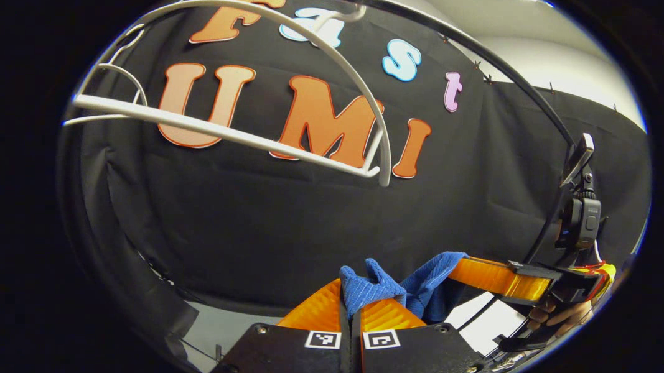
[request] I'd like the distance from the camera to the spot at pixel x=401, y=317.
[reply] About 0.080 m
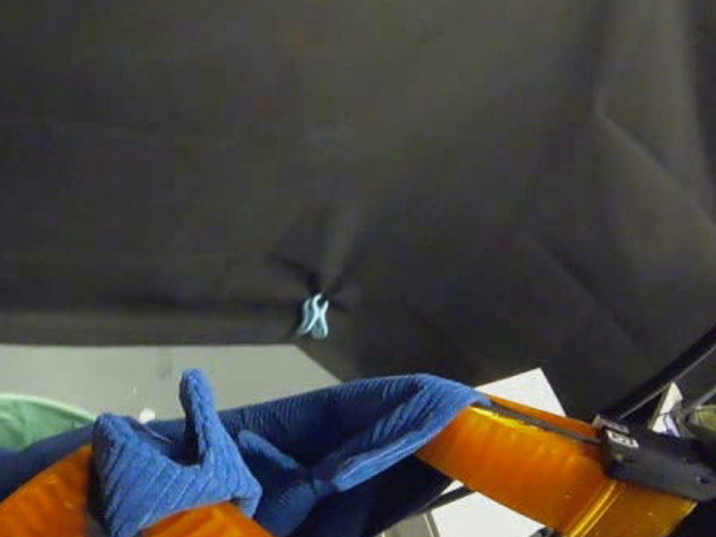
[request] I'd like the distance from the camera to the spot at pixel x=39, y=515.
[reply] About 0.090 m
